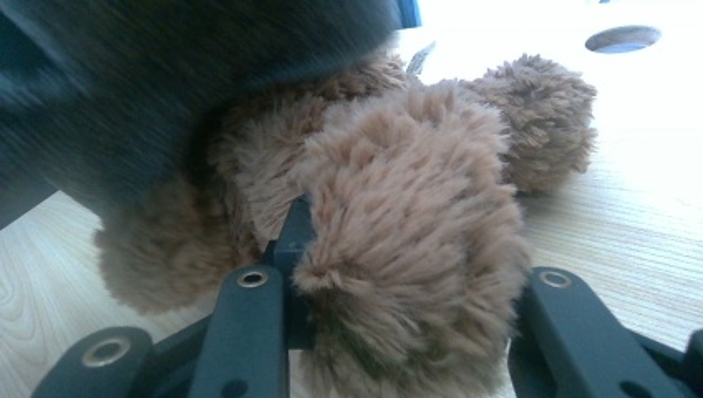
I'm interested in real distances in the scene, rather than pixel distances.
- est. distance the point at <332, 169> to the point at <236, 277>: 30mm
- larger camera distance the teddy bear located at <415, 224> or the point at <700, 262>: the point at <700, 262>
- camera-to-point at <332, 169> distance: 79mm
